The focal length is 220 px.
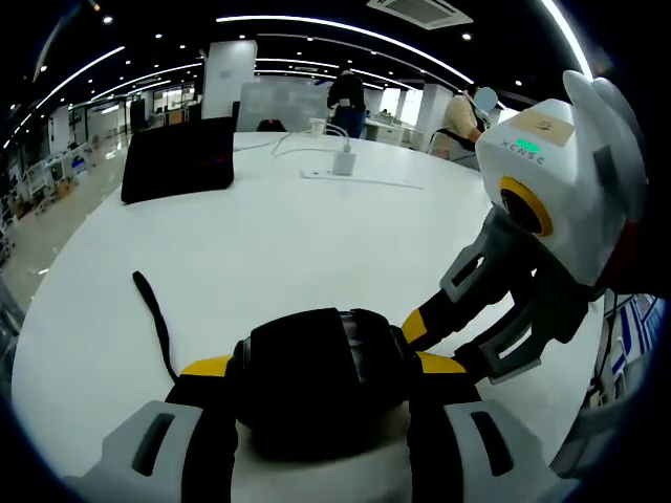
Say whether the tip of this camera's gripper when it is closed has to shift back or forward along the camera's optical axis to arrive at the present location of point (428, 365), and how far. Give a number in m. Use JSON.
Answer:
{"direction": "back", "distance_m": 0.033}

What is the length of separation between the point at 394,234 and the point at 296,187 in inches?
7.79

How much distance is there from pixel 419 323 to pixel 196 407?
13.7 cm

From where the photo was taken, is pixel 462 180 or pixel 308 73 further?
pixel 308 73

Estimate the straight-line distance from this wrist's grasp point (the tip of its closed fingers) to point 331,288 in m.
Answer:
0.102

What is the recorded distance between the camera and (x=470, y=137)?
108.9 cm

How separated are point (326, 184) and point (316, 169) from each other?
0.096 metres

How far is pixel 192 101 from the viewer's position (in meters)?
3.556

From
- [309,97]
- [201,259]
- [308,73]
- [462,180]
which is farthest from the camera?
[308,73]

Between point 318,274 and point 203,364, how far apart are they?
0.156 metres

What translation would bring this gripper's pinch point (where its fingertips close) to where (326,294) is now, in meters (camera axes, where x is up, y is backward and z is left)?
(0.022, -0.091, 0.007)

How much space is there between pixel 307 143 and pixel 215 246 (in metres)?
0.644

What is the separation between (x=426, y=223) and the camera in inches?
14.25

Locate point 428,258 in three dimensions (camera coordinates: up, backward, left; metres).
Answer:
(-0.004, -0.280, -0.133)

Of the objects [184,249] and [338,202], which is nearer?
[184,249]

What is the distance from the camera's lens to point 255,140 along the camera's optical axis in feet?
2.272

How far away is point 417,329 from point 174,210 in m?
0.352

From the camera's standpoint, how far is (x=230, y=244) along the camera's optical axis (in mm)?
238

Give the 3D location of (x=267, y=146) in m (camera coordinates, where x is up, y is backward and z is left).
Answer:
(0.352, -0.633, 0.200)

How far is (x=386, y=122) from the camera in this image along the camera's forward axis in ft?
14.251

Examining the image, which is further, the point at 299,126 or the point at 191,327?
the point at 299,126

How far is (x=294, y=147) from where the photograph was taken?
2.146 ft

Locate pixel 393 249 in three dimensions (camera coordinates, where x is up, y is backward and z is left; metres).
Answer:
(0.007, -0.283, -0.083)

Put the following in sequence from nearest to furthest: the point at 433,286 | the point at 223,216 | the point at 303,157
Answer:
1. the point at 433,286
2. the point at 223,216
3. the point at 303,157

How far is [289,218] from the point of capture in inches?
11.88

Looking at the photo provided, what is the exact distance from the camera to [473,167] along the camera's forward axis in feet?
4.119

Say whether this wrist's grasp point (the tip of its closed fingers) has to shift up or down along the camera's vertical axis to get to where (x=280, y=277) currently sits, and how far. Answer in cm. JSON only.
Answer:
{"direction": "up", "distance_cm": 3.7}
